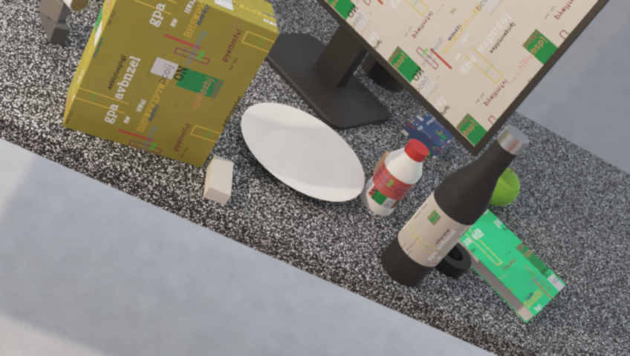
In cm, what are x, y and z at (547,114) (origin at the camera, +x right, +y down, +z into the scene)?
(115.9, -31.7, 365.1)

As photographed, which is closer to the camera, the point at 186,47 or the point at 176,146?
the point at 186,47

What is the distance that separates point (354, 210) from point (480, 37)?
29.5 cm

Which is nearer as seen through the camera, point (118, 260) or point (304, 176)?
point (304, 176)

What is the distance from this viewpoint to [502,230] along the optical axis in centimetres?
109.0

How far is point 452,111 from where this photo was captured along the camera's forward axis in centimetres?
104.2

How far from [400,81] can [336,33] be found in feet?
0.465

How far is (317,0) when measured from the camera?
1.153 meters

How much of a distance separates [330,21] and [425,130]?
1.089ft

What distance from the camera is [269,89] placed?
1.075m

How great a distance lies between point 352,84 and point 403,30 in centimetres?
16.5

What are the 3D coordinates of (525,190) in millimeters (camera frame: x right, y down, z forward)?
(368, 23, 1278)

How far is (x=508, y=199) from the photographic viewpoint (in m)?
1.139

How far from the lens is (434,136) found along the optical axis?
3.903ft

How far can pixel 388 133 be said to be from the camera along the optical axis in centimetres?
116.8

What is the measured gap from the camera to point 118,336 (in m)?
1.548
